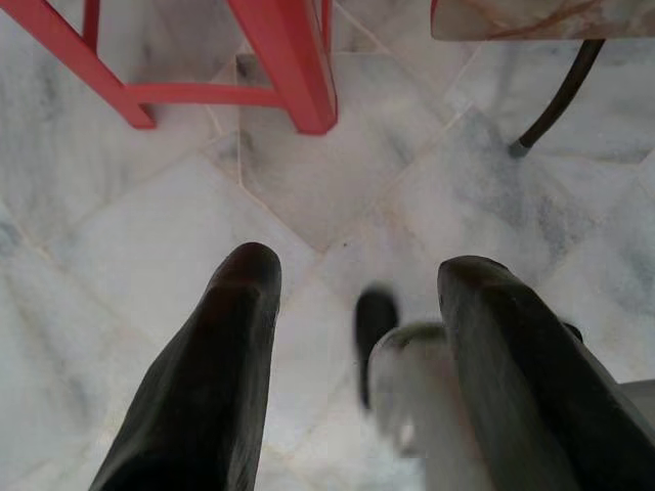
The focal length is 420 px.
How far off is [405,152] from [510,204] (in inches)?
7.06

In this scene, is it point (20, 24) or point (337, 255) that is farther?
point (337, 255)

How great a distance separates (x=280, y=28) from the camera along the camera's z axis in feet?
1.22

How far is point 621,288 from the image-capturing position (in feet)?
2.08

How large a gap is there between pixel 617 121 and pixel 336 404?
613 millimetres

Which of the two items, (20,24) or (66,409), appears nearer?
(20,24)

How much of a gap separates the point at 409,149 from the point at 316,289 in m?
0.26

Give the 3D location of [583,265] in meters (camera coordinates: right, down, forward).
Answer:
(0.390, 0.029, 0.637)

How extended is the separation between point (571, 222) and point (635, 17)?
0.33 metres

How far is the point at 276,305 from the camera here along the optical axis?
0.312 ft

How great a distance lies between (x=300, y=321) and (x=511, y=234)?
351 mm

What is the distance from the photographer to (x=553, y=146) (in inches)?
25.15

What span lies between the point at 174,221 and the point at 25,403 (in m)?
0.38

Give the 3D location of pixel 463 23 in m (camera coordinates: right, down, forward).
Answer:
(0.122, -0.206, 0.380)

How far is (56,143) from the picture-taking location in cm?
65.3

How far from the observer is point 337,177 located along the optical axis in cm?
64.3

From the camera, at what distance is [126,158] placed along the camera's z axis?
0.65m

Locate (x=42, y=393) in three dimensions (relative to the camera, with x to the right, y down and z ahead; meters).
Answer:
(-0.458, 0.234, 0.663)

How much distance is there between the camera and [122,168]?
0.65m

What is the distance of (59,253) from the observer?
658 mm

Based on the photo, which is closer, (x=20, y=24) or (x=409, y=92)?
(x=20, y=24)
